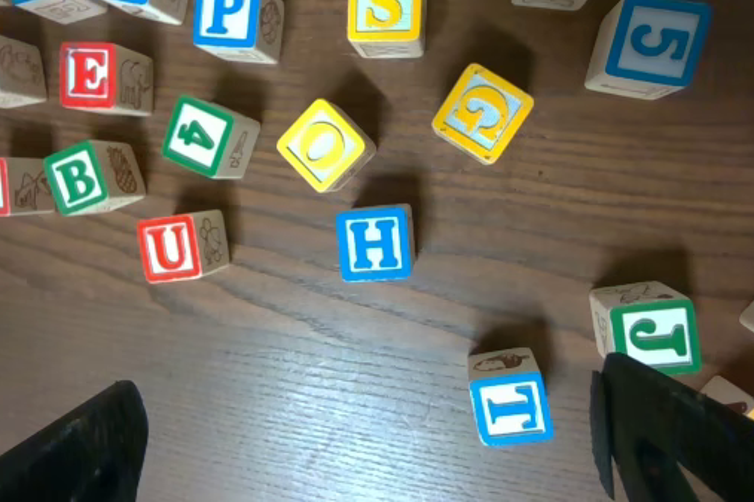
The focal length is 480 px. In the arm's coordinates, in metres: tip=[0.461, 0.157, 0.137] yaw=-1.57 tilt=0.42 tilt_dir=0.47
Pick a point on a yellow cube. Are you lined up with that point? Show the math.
Yellow cube: at (324, 146)
Spot straight below the gripper: (415, 288)
Error right in the image ≈ -0.037 m
Error up in the image ≈ 0.065 m
Image right, in the arm's axes = (cos(yaw), sin(yaw)) = (cos(-1.57), sin(-1.57)) = (0.001, -1.000)
Image up, in the arm's axes = (-sin(yaw), cos(yaw)) = (1.000, 0.001)
Move = error right * image right + error up * image up = -0.037 * (0.001, -1.000) + 0.065 * (1.000, 0.001) = (0.065, 0.037) m
Goal = tip + move = (0.461, 0.157) + (0.065, 0.037) = (0.526, 0.194) m
Length of the move = sqrt(0.065^2 + 0.037^2) = 0.075 m
Lined up (within 0.02 m)? 0.075 >= 0.02, so no
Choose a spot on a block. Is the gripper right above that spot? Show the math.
Block: at (487, 107)
Spot straight below the gripper: (415, 288)
Error right in the image ≈ 0.029 m
Error up in the image ≈ 0.079 m
Image right, in the arm's axes = (cos(yaw), sin(yaw)) = (cos(-1.57), sin(-1.57)) = (0.001, -1.000)
Image up, in the arm's axes = (-sin(yaw), cos(yaw)) = (1.000, 0.001)
Move = error right * image right + error up * image up = 0.029 * (0.001, -1.000) + 0.079 * (1.000, 0.001) = (0.079, -0.029) m
Goal = tip + move = (0.461, 0.157) + (0.079, -0.029) = (0.540, 0.128) m
Length of the move = sqrt(0.079^2 + (-0.029)^2) = 0.084 m
Lined up (within 0.02 m)? 0.084 >= 0.02, so no
